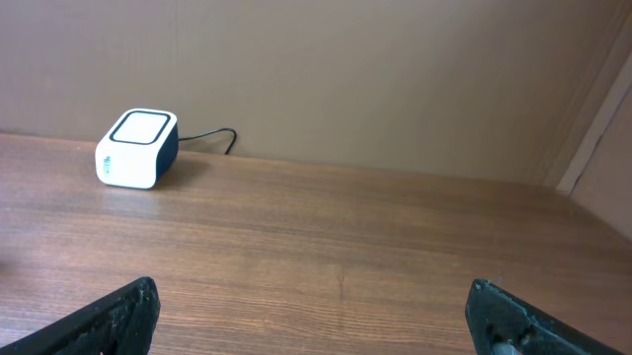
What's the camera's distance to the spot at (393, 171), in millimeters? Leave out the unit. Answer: 649
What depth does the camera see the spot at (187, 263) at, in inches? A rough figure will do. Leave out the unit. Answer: 14
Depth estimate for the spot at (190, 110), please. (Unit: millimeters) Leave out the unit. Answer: 598
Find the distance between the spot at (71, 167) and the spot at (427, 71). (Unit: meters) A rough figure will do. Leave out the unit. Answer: 0.62
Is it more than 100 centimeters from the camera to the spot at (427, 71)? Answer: nope
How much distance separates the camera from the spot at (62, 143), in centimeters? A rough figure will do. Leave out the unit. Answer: 59
